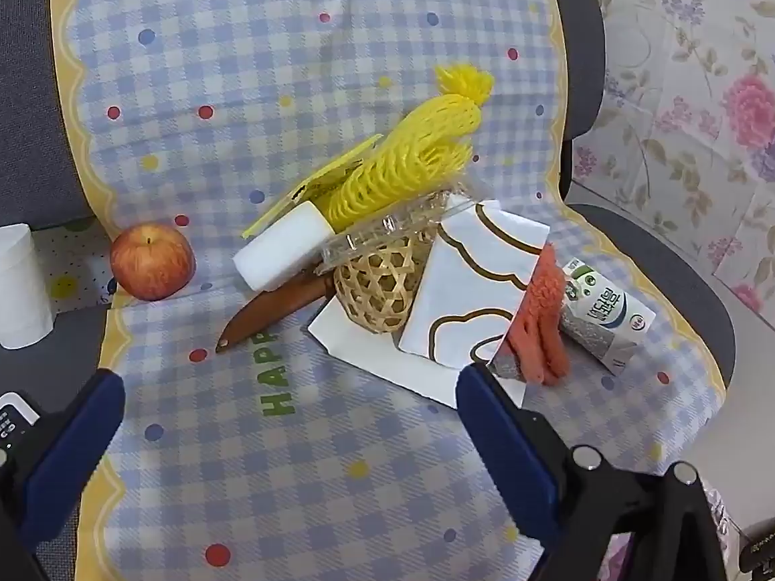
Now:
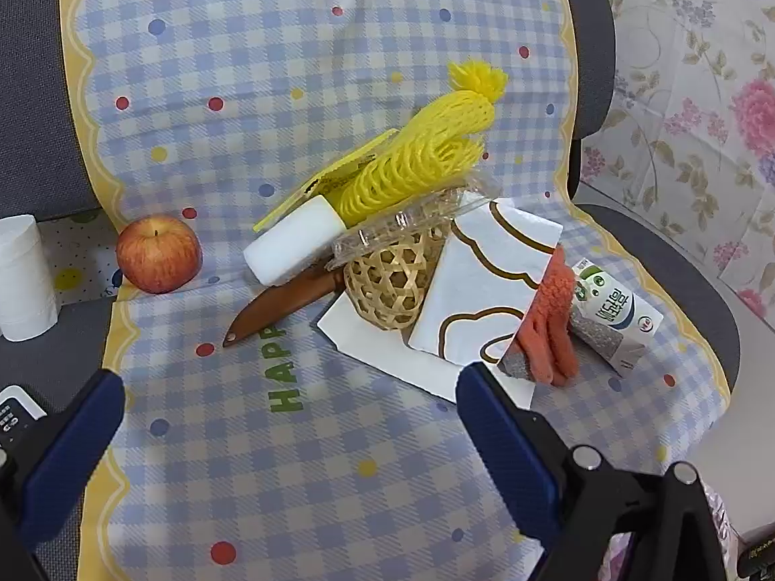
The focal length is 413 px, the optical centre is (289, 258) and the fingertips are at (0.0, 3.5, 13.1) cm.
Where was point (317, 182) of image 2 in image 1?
[305, 187]
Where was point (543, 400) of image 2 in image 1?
[534, 400]
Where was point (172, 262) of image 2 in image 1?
[165, 269]
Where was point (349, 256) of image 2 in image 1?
[338, 260]
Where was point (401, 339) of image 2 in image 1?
[391, 341]
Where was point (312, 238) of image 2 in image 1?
[301, 244]
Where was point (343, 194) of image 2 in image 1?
[331, 199]
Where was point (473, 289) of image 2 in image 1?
[461, 291]
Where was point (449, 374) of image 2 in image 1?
[440, 376]
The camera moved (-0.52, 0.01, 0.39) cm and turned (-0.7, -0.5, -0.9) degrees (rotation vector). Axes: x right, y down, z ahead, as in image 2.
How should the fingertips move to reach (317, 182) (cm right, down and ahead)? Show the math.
Same point in image 1: (305, 187)
Lens distortion: small
With the camera's turn undone = (305, 187) rotated by (0.7, 0.5, 0.9) degrees = (310, 182)
Parallax in x = 310 − 317 = -7 px, too small to triangulate
Depth by eye ≈ 27.0 cm
Right of the camera = (x − centre x) × depth ÷ focal length = (317 − 289) × 27.0 ÷ 413 = 1.8 cm
Down from the camera = (y − centre y) × depth ÷ focal length = (182 − 258) × 27.0 ÷ 413 = -5.0 cm
From the fingertips = (right, down, depth) − fingertips = (1.8, -5.0, 27.0) − (0.0, 3.5, 13.1) = (1.8, -8.5, 13.9) cm
Would closing now pinch that exact spot? no
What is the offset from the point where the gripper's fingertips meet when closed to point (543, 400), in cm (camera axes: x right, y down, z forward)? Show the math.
Same point in image 1: (534, 400)
Lens distortion: too large to triangulate
Depth by eye ≈ 25.2 cm
Right of the camera ≈ 18.9 cm
Down from the camera ≈ 10.5 cm
From the fingertips = (right, down, depth) − fingertips = (18.9, 10.5, 25.2) − (0.0, 3.5, 13.1) = (18.9, 7.0, 12.1) cm
Would closing now pinch that exact spot? no
